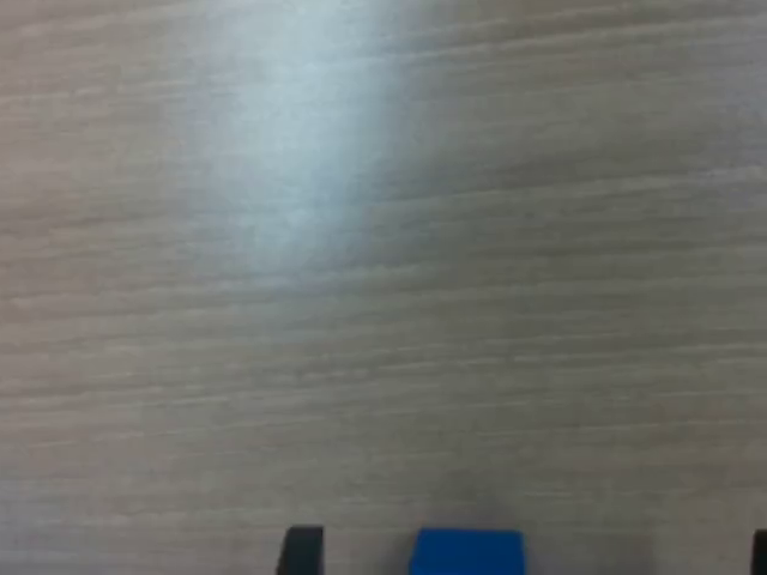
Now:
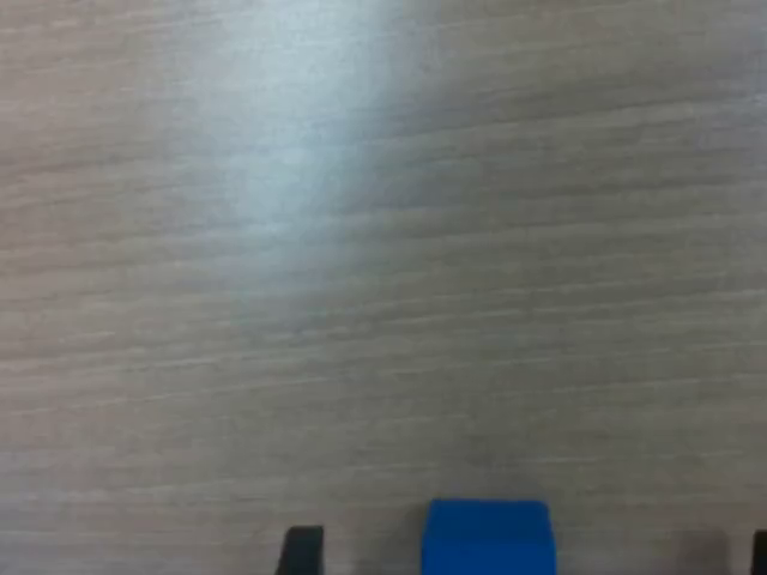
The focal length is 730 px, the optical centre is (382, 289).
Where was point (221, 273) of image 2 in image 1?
[231, 320]
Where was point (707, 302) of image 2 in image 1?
[668, 355]
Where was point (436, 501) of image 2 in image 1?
[424, 530]
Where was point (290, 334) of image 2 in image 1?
[294, 377]
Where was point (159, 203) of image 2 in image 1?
[176, 255]
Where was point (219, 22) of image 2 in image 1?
[232, 93]
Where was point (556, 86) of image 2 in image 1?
[535, 159]
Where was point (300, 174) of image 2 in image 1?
[304, 232]
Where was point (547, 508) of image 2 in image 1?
[521, 537]
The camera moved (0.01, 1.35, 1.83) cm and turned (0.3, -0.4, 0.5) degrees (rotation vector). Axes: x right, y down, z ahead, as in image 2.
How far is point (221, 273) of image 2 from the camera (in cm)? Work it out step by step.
Same point in image 1: (231, 320)
Lens distortion: small
Without the rotation = (231, 320) rotated by (-0.3, 0.4, -0.5) degrees = (237, 325)
Disparity in y = 325 - 273 = 52 px
Pixels from centre = 325 - 289 = 36 px
Depth = (focal length × move down - pixels from centre × move ahead) / disparity = (730 × 1.35 - 36 × 1.83) / 52 = (985.5 - 65.88) / 52 = 919.62 / 52 = 17.7 cm
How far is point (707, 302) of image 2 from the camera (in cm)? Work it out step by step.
Same point in image 1: (668, 355)
Lens distortion: small
Without the rotation = (668, 355) rotated by (-0.3, 0.4, -0.5) degrees = (675, 357)
Disparity in y = 357 - 302 = 55 px
Pixels from centre = 357 - 289 = 68 px
Depth = (focal length × move down - pixels from centre × move ahead) / disparity = (730 × 1.35 - 68 × 1.83) / 55 = (985.5 - 124.44) / 55 = 861.06 / 55 = 15.7 cm
